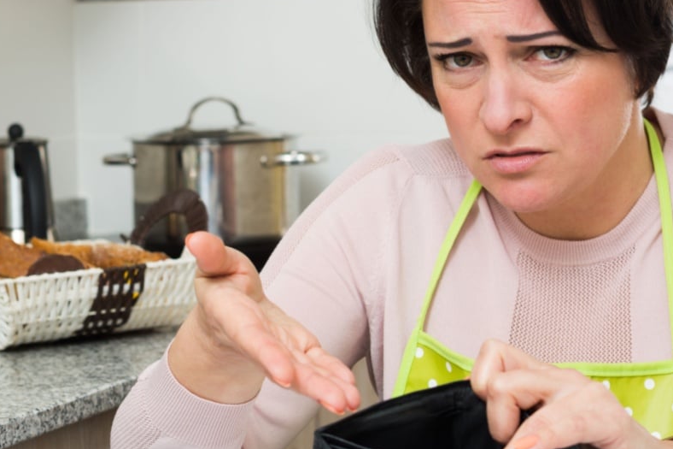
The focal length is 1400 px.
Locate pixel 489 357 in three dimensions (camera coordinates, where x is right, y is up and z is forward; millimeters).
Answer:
(109, -95, 1008)

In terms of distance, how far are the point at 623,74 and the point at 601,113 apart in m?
0.04

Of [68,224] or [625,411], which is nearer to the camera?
[625,411]

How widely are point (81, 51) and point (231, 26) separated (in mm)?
317

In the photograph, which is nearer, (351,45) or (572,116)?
(572,116)

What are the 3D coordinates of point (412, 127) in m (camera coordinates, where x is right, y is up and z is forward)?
(0.13, 0.16, 2.35)

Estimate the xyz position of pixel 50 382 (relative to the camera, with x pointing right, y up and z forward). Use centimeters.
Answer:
(-32, -18, 155)

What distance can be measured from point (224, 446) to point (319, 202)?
334 mm

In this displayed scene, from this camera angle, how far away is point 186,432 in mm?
1215

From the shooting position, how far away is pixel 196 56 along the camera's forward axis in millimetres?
2495

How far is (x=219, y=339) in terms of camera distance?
1.12 m

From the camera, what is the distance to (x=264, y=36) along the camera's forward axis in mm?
2448

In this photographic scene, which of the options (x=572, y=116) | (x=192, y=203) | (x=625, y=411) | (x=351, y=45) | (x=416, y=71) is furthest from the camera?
(x=351, y=45)

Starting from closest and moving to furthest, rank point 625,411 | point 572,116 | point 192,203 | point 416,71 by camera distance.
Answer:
point 625,411
point 572,116
point 416,71
point 192,203

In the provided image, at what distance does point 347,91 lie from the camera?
2400 mm

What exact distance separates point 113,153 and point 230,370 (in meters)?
1.48

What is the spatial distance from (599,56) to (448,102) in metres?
0.14

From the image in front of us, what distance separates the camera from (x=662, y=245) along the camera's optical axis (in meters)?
1.37

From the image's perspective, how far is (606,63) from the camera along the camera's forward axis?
1251 mm

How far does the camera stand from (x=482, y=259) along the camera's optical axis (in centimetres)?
141

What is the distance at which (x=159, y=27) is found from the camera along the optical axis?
2.52m

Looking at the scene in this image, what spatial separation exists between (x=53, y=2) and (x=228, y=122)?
0.39 metres

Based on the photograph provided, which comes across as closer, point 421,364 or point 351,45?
point 421,364
